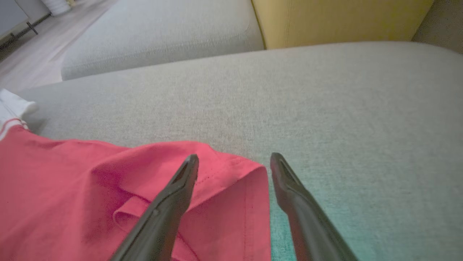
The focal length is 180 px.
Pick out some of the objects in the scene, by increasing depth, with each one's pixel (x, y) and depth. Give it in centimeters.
- gray sofa: [373, 131]; 15.7 cm
- yellow cushion: [283, 23]; 35.8 cm
- gray sofa: [132, 33]; 44.2 cm

